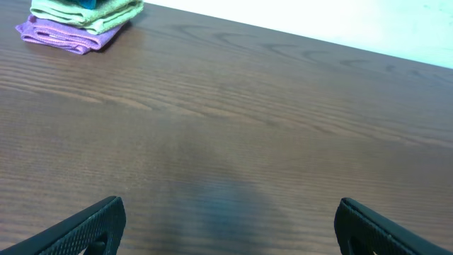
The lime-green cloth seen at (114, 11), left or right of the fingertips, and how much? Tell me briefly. Should be 194mm left.
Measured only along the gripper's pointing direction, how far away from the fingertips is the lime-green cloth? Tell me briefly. 362mm ahead.
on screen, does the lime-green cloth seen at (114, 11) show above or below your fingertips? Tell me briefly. The lime-green cloth seen at (114, 11) appears above the fingertips in the picture.
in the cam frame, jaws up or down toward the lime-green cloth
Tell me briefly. Up, in the camera frame.
